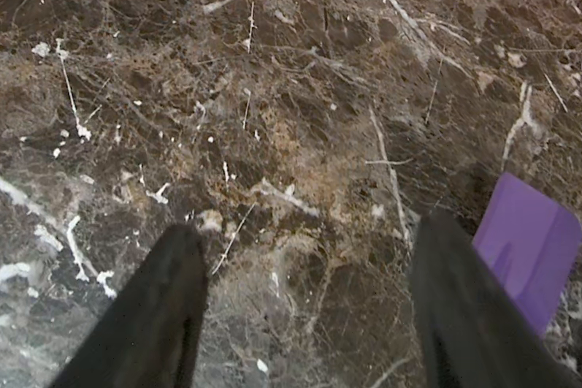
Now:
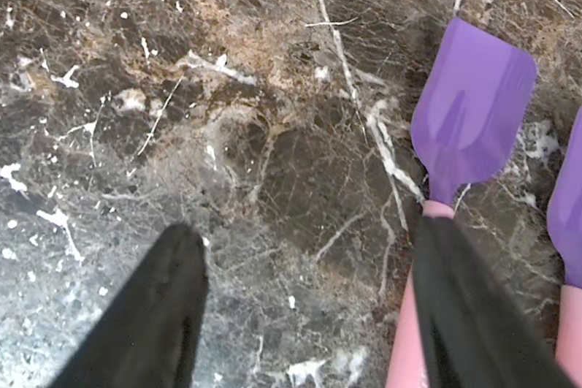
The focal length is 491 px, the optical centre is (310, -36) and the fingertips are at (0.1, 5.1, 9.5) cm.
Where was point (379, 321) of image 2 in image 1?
out of view
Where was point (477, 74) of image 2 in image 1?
[524, 228]
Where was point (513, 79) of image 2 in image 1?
[558, 236]
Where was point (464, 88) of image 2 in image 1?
[511, 240]
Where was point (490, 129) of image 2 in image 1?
[534, 285]
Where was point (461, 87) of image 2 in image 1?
[509, 239]
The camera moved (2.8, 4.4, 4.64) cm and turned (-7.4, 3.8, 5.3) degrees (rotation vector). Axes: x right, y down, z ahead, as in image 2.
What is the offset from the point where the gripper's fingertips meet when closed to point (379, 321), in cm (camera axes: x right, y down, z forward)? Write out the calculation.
In image 1: out of view, so can't triangulate
Estimated depth ≈ 27.1 cm
Right of the camera ≈ 3.8 cm
Down from the camera ≈ 18.4 cm
From the fingertips = (right, down, depth) - fingertips = (3.8, 18.4, 27.1) - (0.1, 5.1, 9.5) = (3.7, 13.3, 17.6) cm
Between the fingers? no
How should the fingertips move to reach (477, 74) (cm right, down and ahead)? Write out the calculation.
In image 1: (524, 228)
Lens distortion: small, but non-square pixels can throw off triangulation
Estimated depth ≈ 30.3 cm
Right of the camera ≈ 10.3 cm
Down from the camera ≈ 6.3 cm
From the fingertips = (right, down, depth) - fingertips = (10.3, 6.3, 30.3) - (0.1, 5.1, 9.5) = (10.2, 1.2, 20.8) cm
Between the fingers? no
